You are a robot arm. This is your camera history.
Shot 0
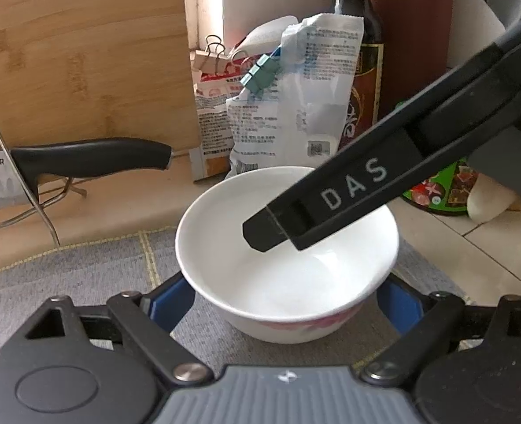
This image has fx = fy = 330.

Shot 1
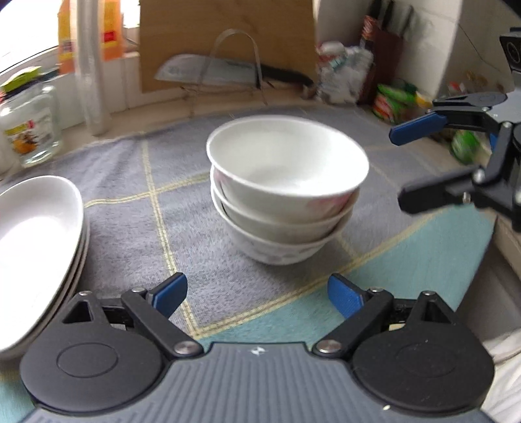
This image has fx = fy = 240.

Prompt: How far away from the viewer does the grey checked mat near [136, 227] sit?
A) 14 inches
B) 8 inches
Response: B

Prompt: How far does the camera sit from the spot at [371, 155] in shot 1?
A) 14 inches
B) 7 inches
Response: A

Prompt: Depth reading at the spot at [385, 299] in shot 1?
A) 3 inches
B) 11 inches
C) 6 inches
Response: A

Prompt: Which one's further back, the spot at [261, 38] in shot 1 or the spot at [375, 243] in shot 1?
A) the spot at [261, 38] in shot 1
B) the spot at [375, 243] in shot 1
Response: A

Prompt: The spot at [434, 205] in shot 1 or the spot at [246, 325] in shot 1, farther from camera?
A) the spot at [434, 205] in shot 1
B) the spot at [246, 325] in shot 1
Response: B

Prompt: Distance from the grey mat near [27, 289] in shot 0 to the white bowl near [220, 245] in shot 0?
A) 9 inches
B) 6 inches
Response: B

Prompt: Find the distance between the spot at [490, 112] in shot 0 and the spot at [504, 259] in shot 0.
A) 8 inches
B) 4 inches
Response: A

